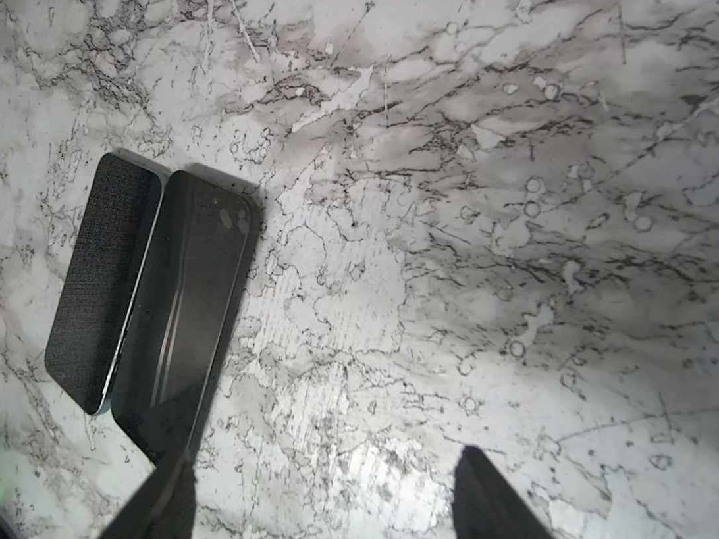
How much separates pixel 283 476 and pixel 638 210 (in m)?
0.177

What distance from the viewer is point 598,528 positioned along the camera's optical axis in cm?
15.8

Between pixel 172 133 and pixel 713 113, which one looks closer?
pixel 713 113

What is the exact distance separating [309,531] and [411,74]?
19.3 cm

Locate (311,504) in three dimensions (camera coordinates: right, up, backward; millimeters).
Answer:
(-23, -97, -206)

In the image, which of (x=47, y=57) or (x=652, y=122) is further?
(x=47, y=57)

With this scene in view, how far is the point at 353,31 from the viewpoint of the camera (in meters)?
0.198

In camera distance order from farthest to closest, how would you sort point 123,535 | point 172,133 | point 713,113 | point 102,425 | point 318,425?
point 102,425 > point 172,133 > point 318,425 > point 713,113 > point 123,535

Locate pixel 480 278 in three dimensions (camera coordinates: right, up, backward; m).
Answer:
(0.045, -0.002, -0.173)

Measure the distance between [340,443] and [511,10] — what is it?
0.180 m

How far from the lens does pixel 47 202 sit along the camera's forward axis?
0.316m

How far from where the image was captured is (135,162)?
262 millimetres

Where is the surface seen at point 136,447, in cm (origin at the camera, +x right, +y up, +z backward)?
(-13.4, -9.8, -26.3)

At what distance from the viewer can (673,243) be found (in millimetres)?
147

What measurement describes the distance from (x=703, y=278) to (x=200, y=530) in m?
0.243

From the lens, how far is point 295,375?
21.2 cm

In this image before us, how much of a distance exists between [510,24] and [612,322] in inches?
4.22

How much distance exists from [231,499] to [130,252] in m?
0.141

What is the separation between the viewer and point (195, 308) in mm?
230

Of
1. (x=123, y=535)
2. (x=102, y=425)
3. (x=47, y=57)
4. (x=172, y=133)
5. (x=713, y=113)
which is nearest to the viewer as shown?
(x=123, y=535)

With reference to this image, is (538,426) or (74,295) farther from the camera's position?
(74,295)

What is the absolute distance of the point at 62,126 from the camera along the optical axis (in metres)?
0.310

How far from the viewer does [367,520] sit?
0.194 m
